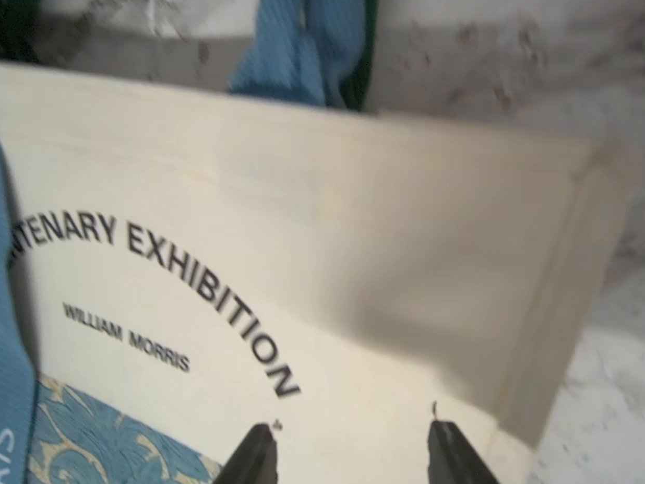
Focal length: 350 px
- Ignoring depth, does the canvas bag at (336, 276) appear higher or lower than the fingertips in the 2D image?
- higher
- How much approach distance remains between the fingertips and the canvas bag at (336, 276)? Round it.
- 0.03 m
